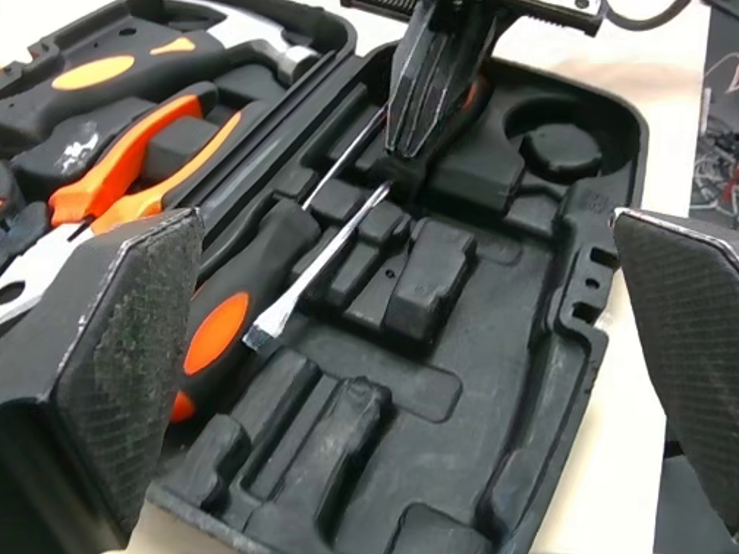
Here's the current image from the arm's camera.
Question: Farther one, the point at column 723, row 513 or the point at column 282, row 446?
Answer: point at column 282, row 446

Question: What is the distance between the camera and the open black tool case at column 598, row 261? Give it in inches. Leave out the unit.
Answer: 8.4

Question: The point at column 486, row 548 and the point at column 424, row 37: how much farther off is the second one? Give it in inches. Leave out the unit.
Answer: 2.9

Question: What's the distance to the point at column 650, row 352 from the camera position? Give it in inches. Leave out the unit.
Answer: 3.4

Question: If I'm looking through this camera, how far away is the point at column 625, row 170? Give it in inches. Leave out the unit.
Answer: 9.7

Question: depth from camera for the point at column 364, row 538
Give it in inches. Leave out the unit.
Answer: 6.5

